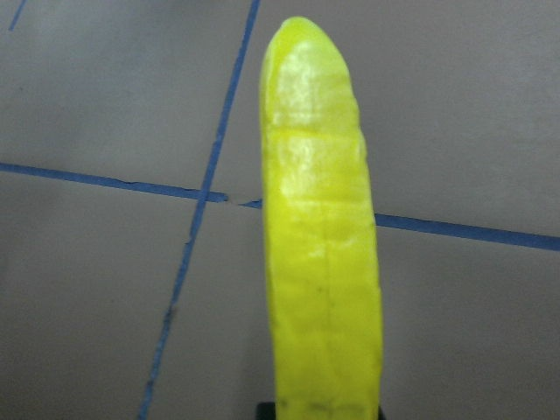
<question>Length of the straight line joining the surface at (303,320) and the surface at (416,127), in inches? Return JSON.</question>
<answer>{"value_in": 10.9}</answer>
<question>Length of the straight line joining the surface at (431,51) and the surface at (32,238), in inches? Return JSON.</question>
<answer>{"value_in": 18.0}</answer>
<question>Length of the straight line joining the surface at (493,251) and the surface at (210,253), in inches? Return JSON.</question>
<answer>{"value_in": 9.3}</answer>
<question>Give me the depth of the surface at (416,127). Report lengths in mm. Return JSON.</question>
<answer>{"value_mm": 348}</answer>
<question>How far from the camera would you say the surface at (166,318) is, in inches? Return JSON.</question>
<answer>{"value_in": 14.5}</answer>
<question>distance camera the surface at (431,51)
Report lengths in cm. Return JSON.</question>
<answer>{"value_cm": 36.5}</answer>
